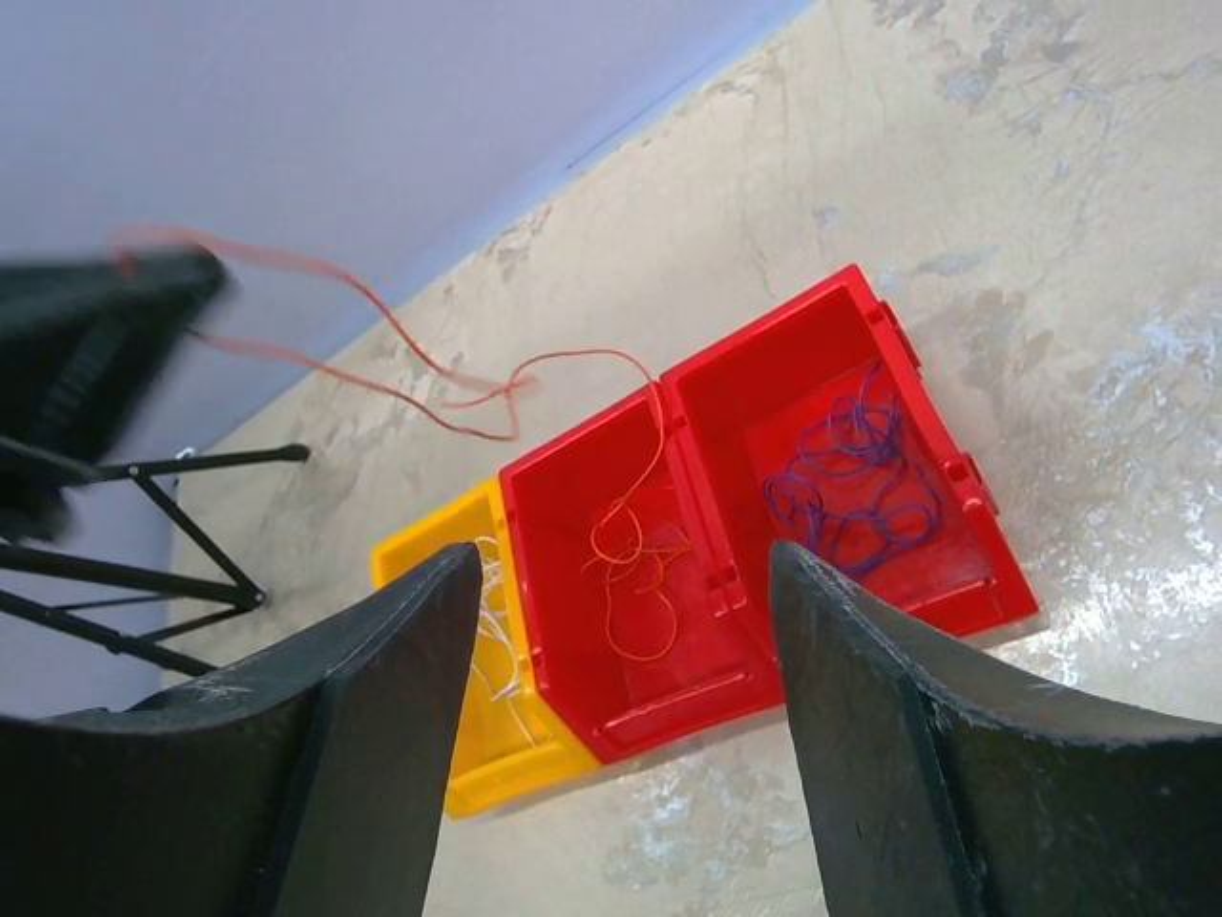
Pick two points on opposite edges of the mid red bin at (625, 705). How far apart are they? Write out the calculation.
Physical size ≈ 18.1 cm
Opposite edges: (550, 442), (682, 734)
Size in the image = √((682 − 550)² + (734 − 442)²) = 320 px
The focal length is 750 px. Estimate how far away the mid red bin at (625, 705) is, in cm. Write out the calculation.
Depth = focal length × physical size / size in the image = 750 × 18.1 / 320 = 42.4 cm
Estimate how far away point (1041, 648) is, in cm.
34.7
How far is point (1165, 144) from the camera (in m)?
0.381
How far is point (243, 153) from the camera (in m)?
0.597
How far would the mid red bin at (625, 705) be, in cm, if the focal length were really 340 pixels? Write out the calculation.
Depth = focal length × physical size / size in the image = 340 × 18.1 / 320 = 19.2 cm
